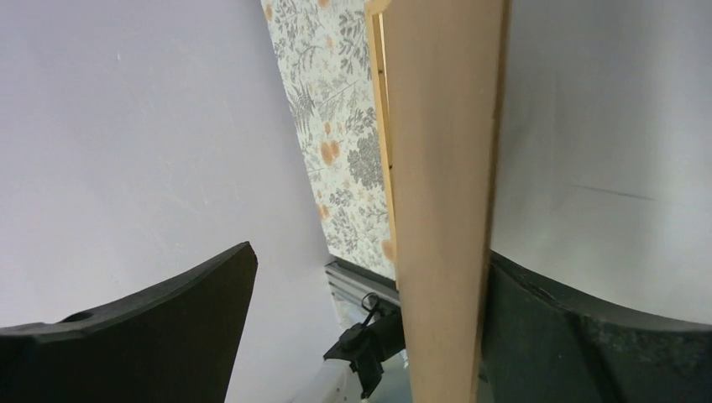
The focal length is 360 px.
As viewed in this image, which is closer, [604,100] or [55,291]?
[604,100]

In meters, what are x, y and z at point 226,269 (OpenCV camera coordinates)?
(-0.043, 0.020, 0.117)

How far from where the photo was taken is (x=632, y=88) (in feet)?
0.800

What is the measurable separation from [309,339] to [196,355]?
33.15 inches

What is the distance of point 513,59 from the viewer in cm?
31.1

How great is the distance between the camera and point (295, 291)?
2.819 feet

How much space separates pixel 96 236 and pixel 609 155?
772mm

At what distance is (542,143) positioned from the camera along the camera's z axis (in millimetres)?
312

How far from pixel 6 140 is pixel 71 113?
9.9cm

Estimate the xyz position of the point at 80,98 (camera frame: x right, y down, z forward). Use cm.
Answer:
(-48.9, -18.8, 62.8)

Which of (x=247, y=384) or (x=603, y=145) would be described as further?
(x=247, y=384)

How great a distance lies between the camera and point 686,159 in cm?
23.2

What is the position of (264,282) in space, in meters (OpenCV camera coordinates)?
(-0.213, 0.173, 0.817)

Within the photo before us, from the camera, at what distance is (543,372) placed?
83mm

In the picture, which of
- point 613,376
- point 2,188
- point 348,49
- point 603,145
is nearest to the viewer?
point 613,376

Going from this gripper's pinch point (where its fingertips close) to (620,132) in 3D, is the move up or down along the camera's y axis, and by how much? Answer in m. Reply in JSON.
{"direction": "up", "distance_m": 0.071}

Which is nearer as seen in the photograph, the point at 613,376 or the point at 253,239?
the point at 613,376

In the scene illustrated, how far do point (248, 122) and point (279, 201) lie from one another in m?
0.186

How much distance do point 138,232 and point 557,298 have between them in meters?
0.761

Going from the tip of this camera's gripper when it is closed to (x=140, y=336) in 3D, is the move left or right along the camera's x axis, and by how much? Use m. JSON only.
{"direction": "left", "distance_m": 0.043}

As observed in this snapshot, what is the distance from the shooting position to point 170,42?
2.280 ft

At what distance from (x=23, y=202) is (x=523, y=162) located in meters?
0.759

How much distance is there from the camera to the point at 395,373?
72.4cm

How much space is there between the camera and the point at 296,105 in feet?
2.390

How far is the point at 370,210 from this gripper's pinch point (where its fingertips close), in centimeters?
45.9

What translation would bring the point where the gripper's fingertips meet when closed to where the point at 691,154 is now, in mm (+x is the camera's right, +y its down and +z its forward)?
(212, -51, 79)

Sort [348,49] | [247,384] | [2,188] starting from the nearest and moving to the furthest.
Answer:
[348,49] < [2,188] < [247,384]
